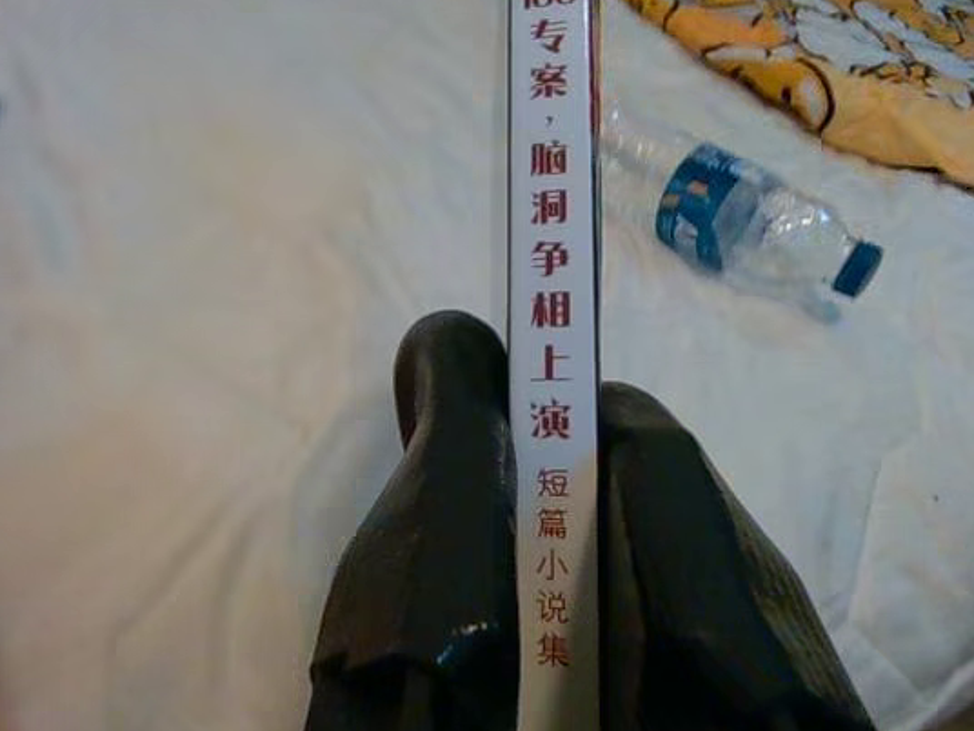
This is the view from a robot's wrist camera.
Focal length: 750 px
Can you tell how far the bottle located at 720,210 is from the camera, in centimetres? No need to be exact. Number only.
41
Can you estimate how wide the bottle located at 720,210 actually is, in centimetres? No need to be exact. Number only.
6
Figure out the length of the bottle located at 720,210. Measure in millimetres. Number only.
176
